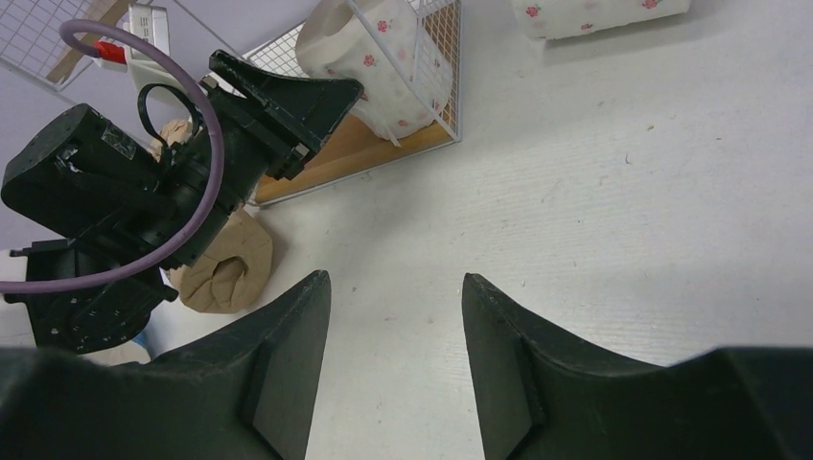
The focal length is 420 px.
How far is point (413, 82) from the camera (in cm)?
35.6
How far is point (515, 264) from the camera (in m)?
0.32
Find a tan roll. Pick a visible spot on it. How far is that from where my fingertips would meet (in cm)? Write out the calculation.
Where the fingertips would meet: at (395, 280), depth ~ 14.9 cm
Tan roll: at (219, 285), depth ~ 43.9 cm
Forward = object depth - fingertip depth = 43.9 - 14.9 = 29.0 cm
Right of the fingertips ~ -19.2 cm
Down from the fingertips ~ 4.1 cm
Straight-line distance = sqrt(forward**2 + right**2 + down**2) = sqrt(29.0**2 + (-19.2)**2 + 4.1**2) = 35.0 cm
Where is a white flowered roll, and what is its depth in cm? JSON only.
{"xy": [585, 21], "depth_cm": 32.3}
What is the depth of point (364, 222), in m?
0.43
